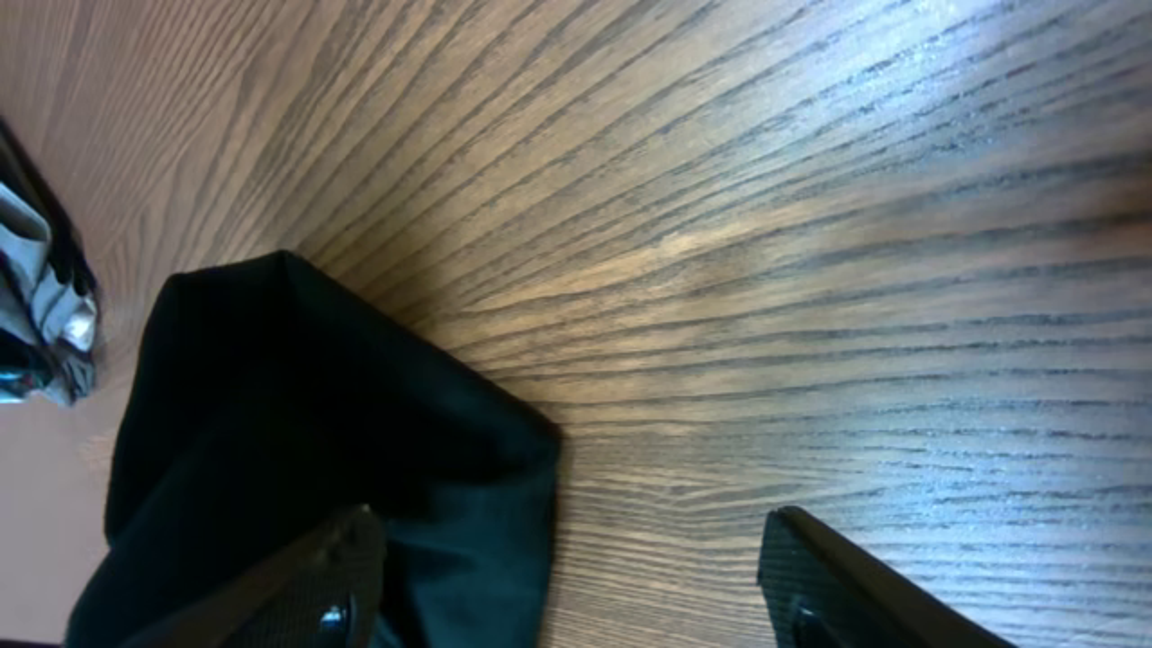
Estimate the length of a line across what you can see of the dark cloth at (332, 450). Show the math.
Actual size: about 15.1 cm
Opposite edges: (116, 450), (557, 450)
Size in the image = 557 - 116 = 441 px
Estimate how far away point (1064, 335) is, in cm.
10.8
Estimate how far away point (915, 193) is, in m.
0.114
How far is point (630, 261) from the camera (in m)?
0.159
